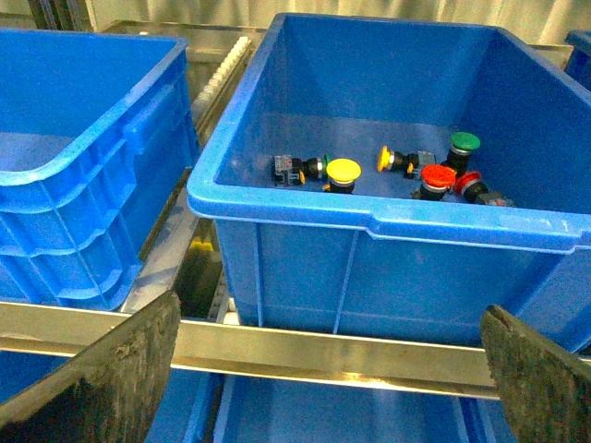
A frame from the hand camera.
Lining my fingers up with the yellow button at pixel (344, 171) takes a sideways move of 54 mm to the right.
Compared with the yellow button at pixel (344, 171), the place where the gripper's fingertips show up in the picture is lower.
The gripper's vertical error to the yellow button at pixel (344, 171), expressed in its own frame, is 95 mm down.
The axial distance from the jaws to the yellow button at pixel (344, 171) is 340 mm.
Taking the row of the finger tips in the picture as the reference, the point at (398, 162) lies above it.
